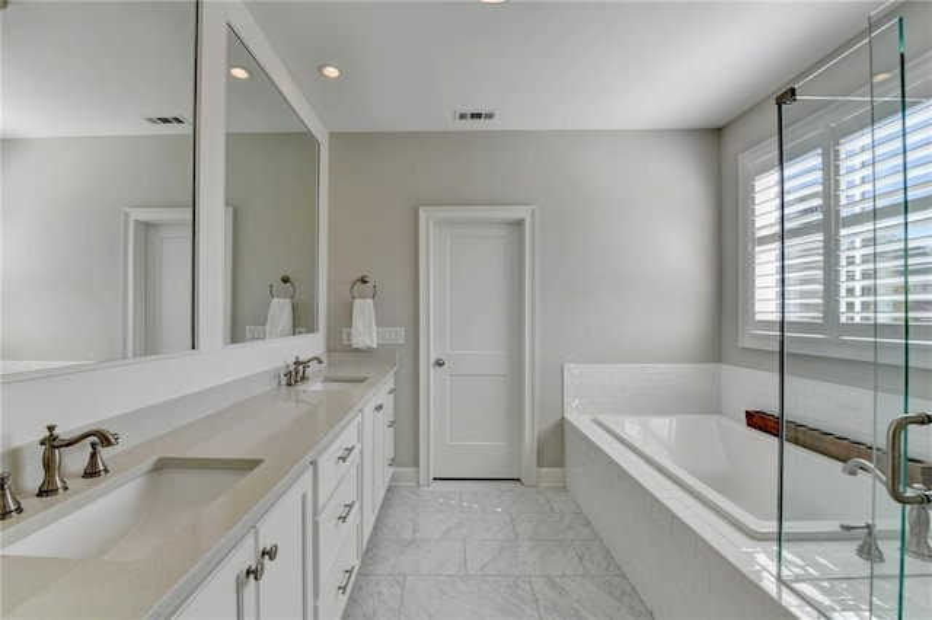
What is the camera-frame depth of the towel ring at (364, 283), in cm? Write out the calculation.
Edge pixels: (349, 288), (377, 288)
Actual span across the view ≈ 20.8 cm
Span in pixels = 377 − 349 = 28 px
Focal length ≈ 420 px
Depth = focal length × actual span ÷ span in pixels = 420 × 20.8 ÷ 28 = 312.0 cm
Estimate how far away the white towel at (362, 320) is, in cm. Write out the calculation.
Edge pixels: (364, 298), (364, 349)
Actual span across the view ≈ 37.0 cm
Span in pixels = 349 − 298 = 51 px
Depth = focal length × actual span ÷ span in pixels = 420 × 37.0 ÷ 51 = 304.7 cm
